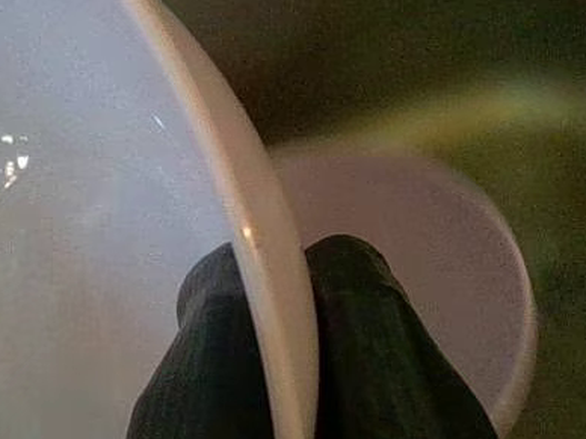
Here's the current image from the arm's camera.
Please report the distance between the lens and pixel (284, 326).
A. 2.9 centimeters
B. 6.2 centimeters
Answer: B
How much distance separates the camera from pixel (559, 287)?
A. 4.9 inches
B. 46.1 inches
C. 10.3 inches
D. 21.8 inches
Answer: C
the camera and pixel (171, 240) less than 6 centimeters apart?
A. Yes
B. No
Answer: B
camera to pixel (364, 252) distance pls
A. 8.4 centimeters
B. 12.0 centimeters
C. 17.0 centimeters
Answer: A
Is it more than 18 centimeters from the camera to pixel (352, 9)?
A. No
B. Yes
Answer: B
